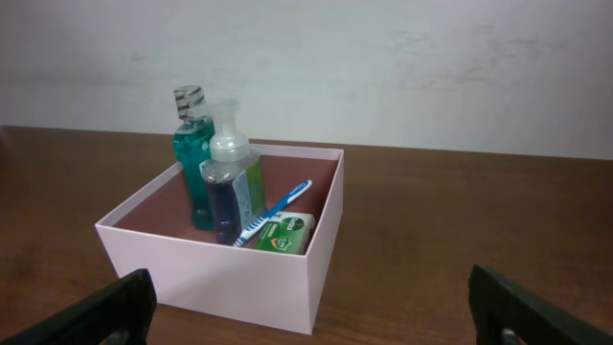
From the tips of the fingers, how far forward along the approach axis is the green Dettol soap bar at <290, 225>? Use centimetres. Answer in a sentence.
In the pointing direction, the distance still to close between the jaws and the green Dettol soap bar at <290, 225> is 23.3 centimetres.
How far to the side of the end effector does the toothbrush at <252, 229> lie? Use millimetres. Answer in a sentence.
Lining my fingers up with the toothbrush at <252, 229> takes a sideways move of 62 millimetres to the left.
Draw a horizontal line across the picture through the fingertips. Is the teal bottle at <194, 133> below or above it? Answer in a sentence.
In the picture, the teal bottle at <194, 133> is above the fingertips.
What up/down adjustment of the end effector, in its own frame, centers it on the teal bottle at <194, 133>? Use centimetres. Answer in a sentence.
For the arm to point straight at the teal bottle at <194, 133>, its up/down shift in the tool frame is 3.6 centimetres down.
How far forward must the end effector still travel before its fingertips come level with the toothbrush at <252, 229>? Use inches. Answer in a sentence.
Along the gripper's pointing direction, the toothbrush at <252, 229> lies ahead of the fingertips by 9.2 inches.
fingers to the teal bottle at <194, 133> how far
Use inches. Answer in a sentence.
The gap between the jaw tips and the teal bottle at <194, 133> is about 11.6 inches.
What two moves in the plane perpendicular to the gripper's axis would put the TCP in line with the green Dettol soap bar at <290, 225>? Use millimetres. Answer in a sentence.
In gripper coordinates, pointing the fingers straight at the green Dettol soap bar at <290, 225> calls for a shift of 17 millimetres to the left and 138 millimetres down.
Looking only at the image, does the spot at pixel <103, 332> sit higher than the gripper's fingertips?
No.
